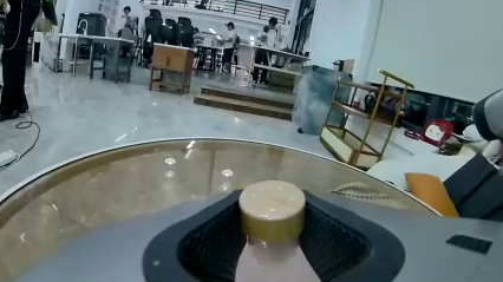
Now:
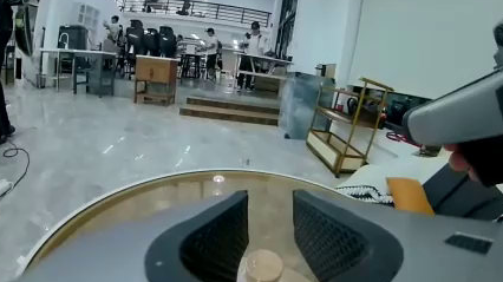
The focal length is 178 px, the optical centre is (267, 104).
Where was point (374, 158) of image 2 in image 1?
[391, 156]
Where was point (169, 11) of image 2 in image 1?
[187, 4]
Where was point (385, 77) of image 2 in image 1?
[404, 74]
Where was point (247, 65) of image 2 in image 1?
[263, 59]
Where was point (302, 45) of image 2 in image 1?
[320, 43]
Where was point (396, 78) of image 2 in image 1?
[415, 75]
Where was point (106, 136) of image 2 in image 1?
[119, 118]
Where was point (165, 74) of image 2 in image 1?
[181, 63]
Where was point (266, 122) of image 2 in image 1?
[279, 116]
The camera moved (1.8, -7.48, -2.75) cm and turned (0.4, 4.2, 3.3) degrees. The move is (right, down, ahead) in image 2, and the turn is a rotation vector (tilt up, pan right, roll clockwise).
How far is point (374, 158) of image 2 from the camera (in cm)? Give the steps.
Same point in image 1: (391, 156)
Lens distortion: too large to triangulate
Depth ≈ 133.4 cm
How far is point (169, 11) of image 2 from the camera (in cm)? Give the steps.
Same point in image 1: (187, 4)
Lens distortion: too large to triangulate
Depth ≈ 538.0 cm
